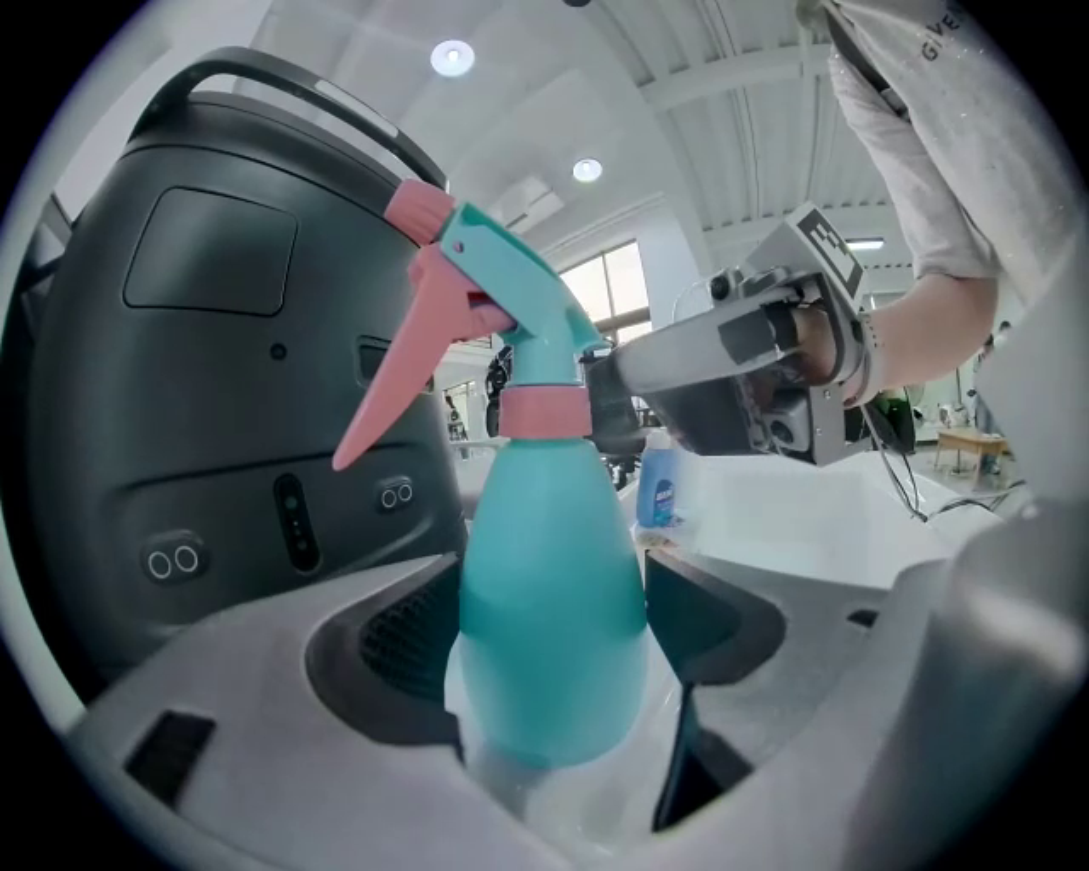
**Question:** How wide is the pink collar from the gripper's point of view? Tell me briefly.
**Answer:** Just about 0.017m.

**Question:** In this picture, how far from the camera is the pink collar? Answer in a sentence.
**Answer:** It's roughly 0.082m from the lens.

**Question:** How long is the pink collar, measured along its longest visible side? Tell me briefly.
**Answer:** Approximately 0.030m.

